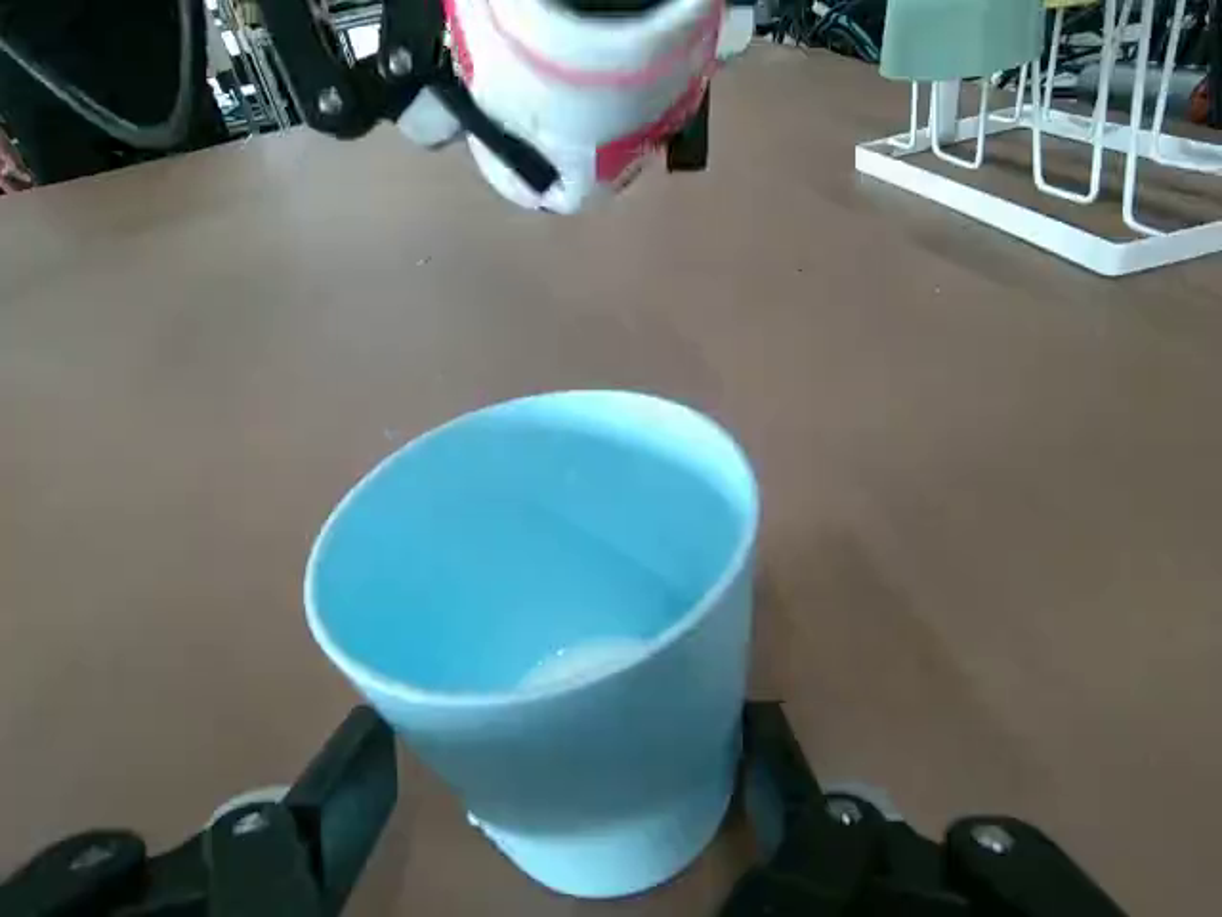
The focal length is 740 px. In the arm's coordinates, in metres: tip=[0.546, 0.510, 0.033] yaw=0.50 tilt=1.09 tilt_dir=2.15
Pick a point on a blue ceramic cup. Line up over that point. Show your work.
Blue ceramic cup: pixel (527, 587)
Going straight down, the gripper lands at: (595, 792)
Offset right in the image ≈ -0.008 m
Offset up in the image ≈ 0.026 m
Image right, in the arm's axes = (cos(yaw), sin(yaw)) = (cos(0.50), sin(0.50)) = (0.878, 0.479)
Image up, in the arm's axes = (-sin(yaw), cos(yaw)) = (-0.479, 0.878)
Move = offset right × image right + offset up × image up = -0.008 × (0.878, 0.479) + 0.026 × (-0.479, 0.878) = (-0.019, 0.019) m
Goal = tip + move = (0.546, 0.510) + (-0.019, 0.019) = (0.527, 0.529) m
Length of the move = √((-0.019)² + 0.019²) = 0.027 m
Lined up before the move (within 0.02 m)? 0.027 ≥ 0.02, so no
